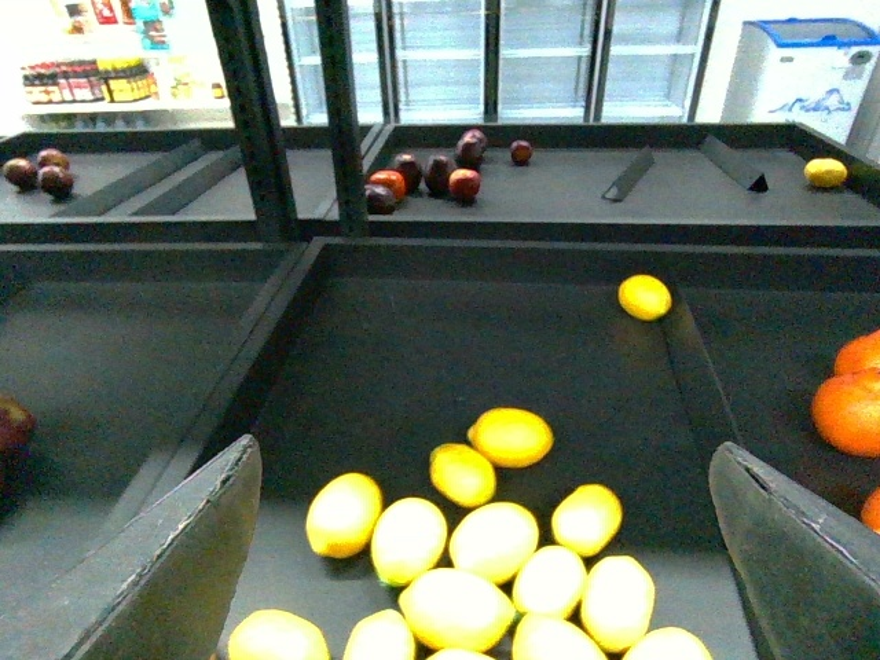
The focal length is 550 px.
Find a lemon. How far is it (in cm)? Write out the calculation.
Pixel: (645, 294)
Edge pixels: (625, 278), (663, 316)
Apparent size = sqrt((663 - 625)^2 + (316 - 278)^2) = 54 px
Real size: about 8.4 cm
Distance = focal length * real size / apparent size = 550 * 8.4 / 54 = 85.6 cm
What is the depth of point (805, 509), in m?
0.08
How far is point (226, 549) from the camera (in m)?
0.09
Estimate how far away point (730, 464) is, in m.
0.09
